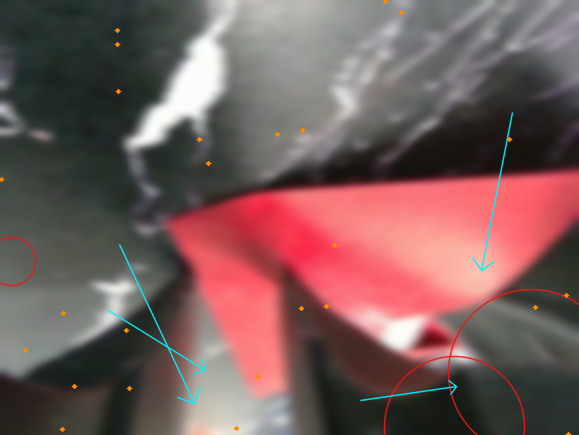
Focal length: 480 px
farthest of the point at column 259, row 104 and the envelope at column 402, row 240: The envelope at column 402, row 240.
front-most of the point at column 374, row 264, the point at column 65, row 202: The point at column 65, row 202.
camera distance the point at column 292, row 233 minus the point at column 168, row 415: 0.051 metres.
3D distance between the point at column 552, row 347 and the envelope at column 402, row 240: 0.053 metres.
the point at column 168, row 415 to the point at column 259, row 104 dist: 0.065 metres.
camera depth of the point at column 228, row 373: 0.246 metres.
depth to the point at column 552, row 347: 0.149 metres.
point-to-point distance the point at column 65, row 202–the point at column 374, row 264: 0.102 metres.
